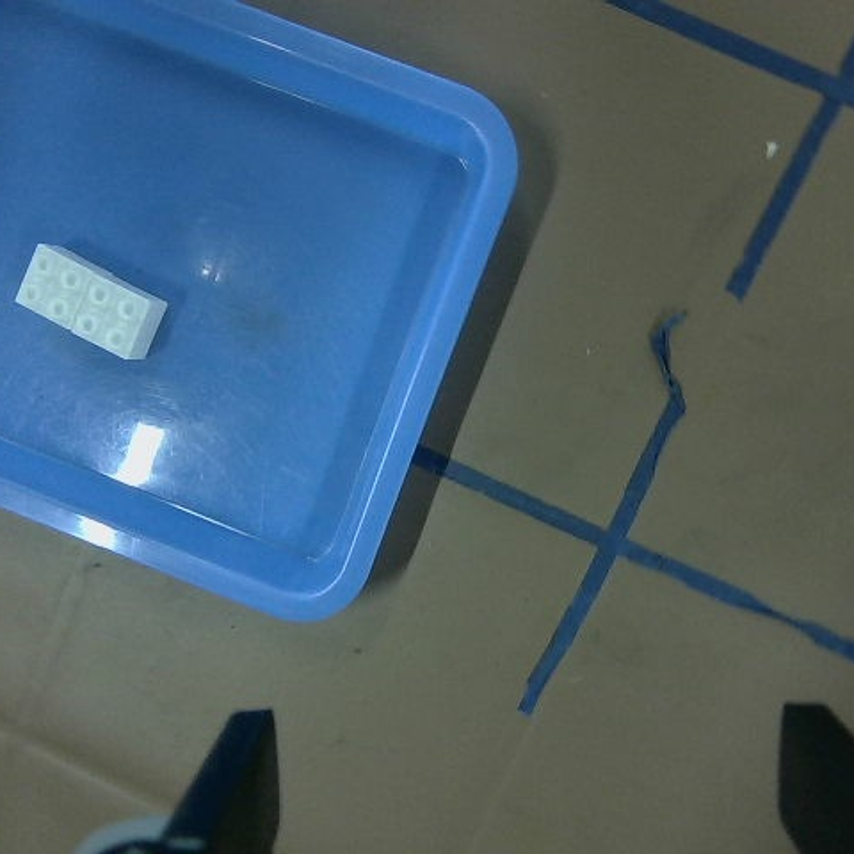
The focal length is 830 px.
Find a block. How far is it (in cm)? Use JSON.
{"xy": [64, 289], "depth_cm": 40.6}
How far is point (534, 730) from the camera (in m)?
0.427
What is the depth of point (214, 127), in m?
0.409
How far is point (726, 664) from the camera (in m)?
0.414
